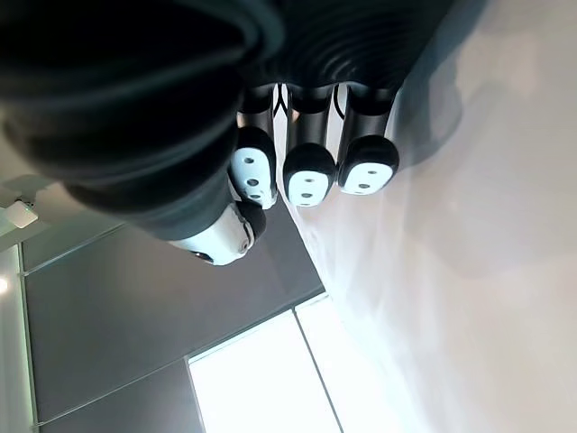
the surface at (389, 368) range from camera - 0.248 metres.
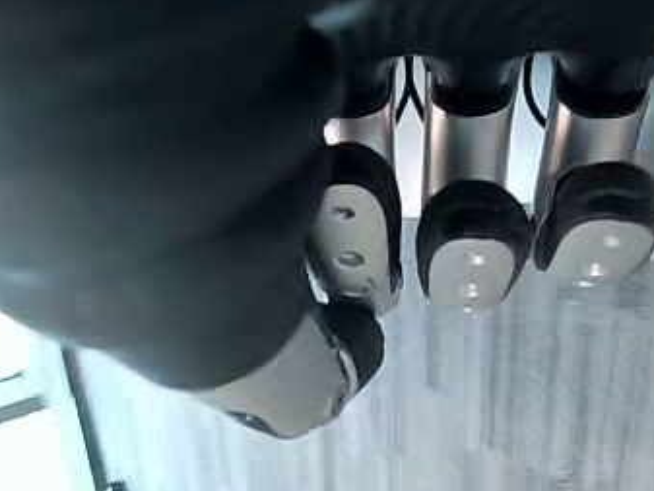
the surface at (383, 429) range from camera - 0.913 metres.
